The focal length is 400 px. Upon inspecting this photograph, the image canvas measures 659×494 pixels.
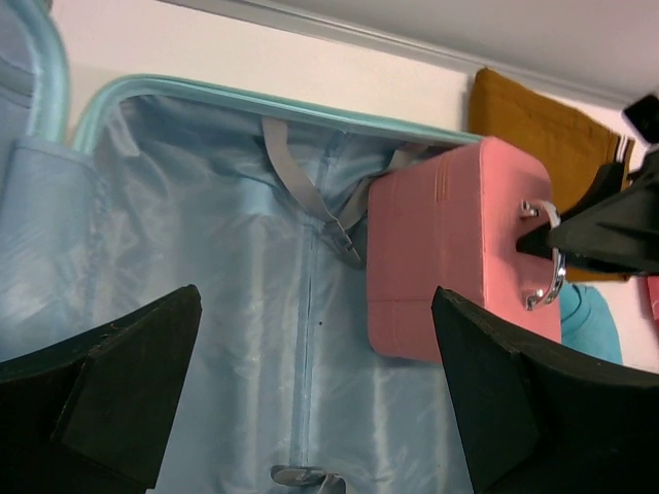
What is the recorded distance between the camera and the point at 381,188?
16.59 inches

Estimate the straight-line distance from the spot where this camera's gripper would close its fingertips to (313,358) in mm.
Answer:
287

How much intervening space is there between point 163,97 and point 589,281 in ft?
1.940

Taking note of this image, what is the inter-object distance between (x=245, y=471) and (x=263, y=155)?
30.0 cm

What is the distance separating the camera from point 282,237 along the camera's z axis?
429 mm

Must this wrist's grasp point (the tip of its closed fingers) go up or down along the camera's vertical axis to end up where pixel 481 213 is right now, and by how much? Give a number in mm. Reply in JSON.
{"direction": "up", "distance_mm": 46}

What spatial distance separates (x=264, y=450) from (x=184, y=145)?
0.998 ft

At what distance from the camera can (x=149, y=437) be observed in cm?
10.9

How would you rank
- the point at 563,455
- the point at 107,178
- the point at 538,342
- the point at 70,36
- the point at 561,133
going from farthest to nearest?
the point at 561,133
the point at 70,36
the point at 107,178
the point at 538,342
the point at 563,455

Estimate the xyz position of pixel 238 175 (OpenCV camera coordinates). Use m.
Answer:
(-0.097, -0.074, 0.413)

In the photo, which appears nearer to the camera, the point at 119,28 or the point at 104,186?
the point at 104,186

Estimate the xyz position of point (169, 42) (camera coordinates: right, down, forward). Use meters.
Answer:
(-0.189, -0.236, 0.461)

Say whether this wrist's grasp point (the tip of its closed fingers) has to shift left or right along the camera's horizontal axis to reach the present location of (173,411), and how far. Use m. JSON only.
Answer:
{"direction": "left", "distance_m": 0.043}

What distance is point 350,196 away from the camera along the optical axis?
44.2 centimetres

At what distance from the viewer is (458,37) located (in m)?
0.609

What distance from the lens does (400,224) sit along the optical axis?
0.389m

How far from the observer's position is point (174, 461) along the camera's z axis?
13.85 inches

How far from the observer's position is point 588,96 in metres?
0.693

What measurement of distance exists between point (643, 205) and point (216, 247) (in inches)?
14.24

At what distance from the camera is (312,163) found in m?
0.427

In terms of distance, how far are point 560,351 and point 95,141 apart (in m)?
0.321

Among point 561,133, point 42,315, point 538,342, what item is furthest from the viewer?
point 561,133

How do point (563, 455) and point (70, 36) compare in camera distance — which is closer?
point (563, 455)

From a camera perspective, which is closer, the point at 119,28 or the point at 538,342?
the point at 538,342

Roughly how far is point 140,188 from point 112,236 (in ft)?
0.189

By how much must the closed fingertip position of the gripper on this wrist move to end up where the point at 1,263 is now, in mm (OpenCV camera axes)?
(-197, -8, 95)

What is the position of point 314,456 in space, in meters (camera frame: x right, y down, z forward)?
(-0.019, 0.206, 0.394)
